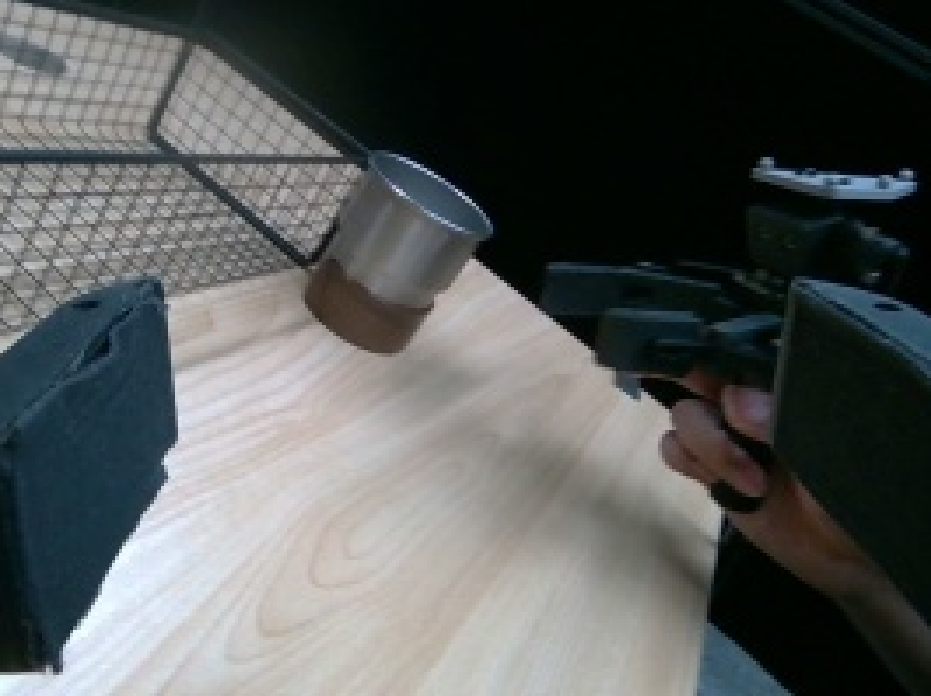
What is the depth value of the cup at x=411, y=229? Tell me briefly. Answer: In this image, the depth of the cup at x=411, y=229 is roughly 14.8 inches.
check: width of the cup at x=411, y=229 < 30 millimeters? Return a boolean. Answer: False
